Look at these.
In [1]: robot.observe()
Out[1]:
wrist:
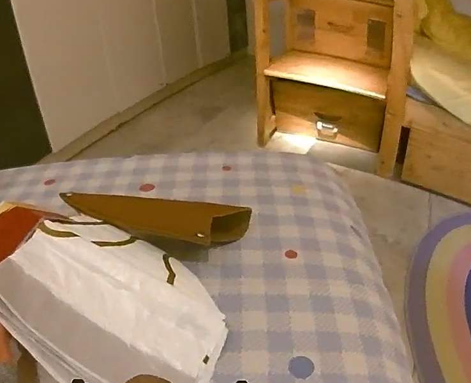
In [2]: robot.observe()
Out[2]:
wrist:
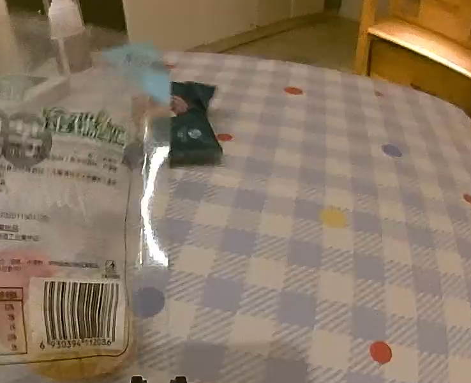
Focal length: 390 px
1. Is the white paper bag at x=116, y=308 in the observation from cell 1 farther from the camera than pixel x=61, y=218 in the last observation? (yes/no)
Yes.
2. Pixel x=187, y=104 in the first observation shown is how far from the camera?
182.3 cm.
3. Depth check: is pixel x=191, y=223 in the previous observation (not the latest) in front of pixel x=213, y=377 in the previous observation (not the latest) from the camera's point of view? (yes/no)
No.
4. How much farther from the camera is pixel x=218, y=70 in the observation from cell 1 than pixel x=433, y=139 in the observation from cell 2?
205.0 cm.
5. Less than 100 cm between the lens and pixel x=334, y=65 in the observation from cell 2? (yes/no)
No.
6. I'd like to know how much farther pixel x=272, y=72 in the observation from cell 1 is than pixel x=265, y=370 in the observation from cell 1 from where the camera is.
108.7 cm.
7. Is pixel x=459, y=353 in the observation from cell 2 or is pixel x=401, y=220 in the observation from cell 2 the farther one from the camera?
Pixel x=401, y=220 in the observation from cell 2.
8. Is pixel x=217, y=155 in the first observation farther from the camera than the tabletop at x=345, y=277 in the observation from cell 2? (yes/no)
Yes.
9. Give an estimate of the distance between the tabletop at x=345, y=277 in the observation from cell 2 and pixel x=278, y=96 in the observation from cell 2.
17.6 cm.
